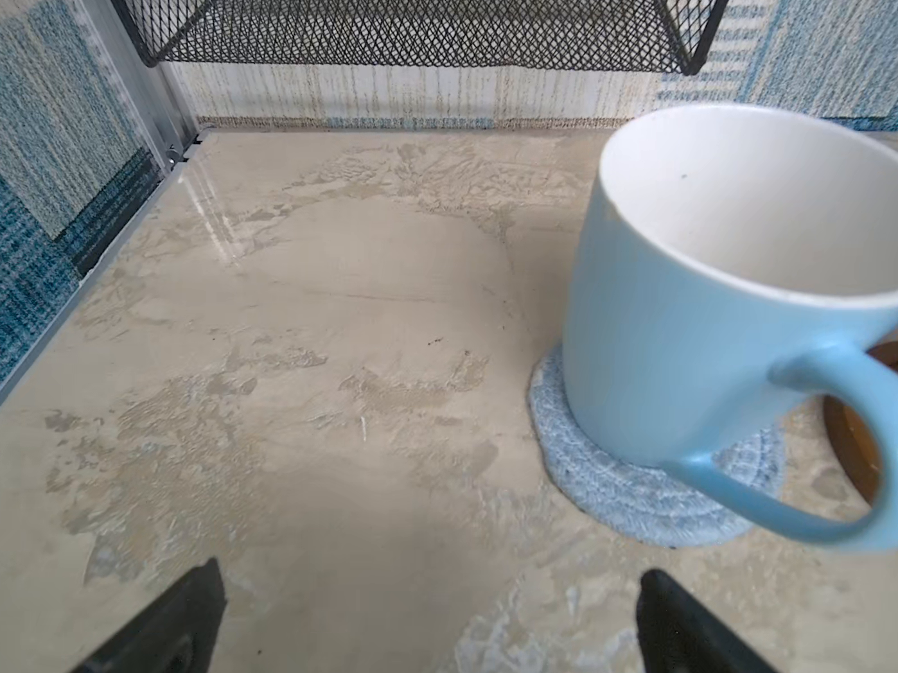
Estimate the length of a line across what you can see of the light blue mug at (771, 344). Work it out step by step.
True size ≈ 11.2 cm
Edges: (743, 517), (809, 118)
Apparent size = √((809 - 743)² + (517 - 118)²) = 404 px
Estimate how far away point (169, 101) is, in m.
0.395
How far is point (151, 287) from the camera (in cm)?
26.3
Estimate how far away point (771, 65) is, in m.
0.351
